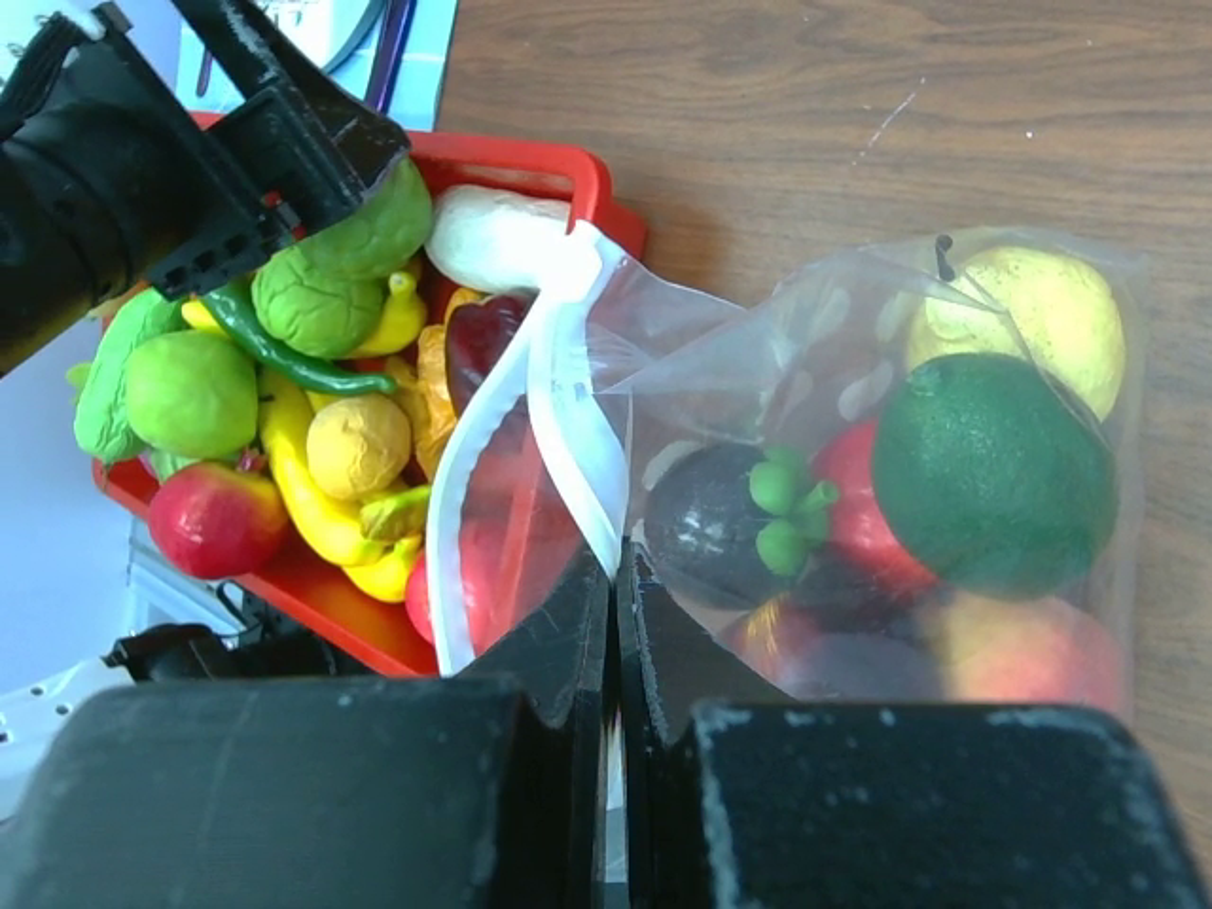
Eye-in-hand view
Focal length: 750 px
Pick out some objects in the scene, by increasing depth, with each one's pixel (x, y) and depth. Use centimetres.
1. green avocado: [985, 468]; 22.8 cm
2. yellow lemon: [1065, 311]; 24.4 cm
3. red apple: [1050, 650]; 25.7 cm
4. white radish: [481, 239]; 39.0 cm
5. green cabbage: [305, 307]; 40.5 cm
6. green chili pepper: [230, 305]; 43.8 cm
7. yellow banana: [330, 527]; 44.3 cm
8. yellow banana: [385, 580]; 44.5 cm
9. yellow banana: [404, 315]; 44.5 cm
10. red apple: [209, 519]; 44.6 cm

